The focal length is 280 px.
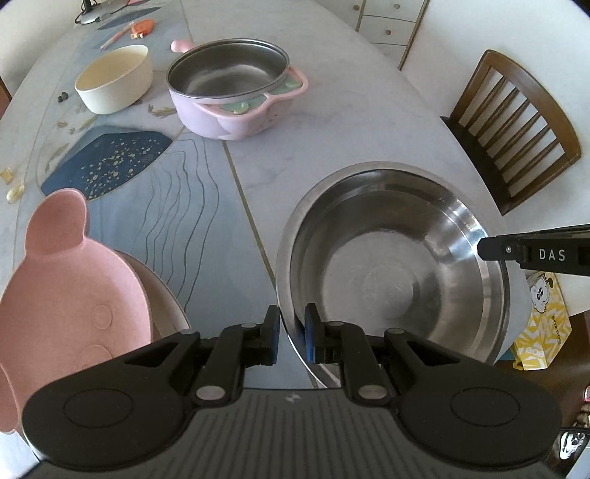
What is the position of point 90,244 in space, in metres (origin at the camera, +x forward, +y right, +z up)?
(0.165, -0.149, 0.001)

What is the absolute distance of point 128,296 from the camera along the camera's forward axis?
0.17 metres

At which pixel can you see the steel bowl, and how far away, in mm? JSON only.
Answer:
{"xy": [398, 265], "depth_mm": 213}

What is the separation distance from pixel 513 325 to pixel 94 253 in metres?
0.40

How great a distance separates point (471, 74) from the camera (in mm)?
717

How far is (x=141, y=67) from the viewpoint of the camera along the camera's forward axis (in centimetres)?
25.5

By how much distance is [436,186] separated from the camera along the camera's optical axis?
196 millimetres

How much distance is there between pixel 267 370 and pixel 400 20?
1.25 metres

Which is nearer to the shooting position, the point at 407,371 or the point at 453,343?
the point at 407,371

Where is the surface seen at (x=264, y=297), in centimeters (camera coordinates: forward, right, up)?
(21.6, -2.2, -4.2)

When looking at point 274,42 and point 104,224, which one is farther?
point 274,42

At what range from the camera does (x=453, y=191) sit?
7.66 inches

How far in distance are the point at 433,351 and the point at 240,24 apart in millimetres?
582

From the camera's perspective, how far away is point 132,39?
378 mm

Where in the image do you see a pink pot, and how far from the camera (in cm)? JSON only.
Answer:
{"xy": [236, 85], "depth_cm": 27.1}

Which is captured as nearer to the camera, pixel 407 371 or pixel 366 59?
pixel 407 371

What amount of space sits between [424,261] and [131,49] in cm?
45.6

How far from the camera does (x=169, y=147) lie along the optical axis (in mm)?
266

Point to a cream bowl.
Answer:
(114, 79)

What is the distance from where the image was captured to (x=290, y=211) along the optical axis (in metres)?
0.25

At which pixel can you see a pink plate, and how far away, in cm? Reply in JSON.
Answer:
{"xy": [66, 295], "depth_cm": 16.8}

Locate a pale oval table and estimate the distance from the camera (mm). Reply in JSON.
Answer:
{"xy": [332, 122], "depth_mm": 296}
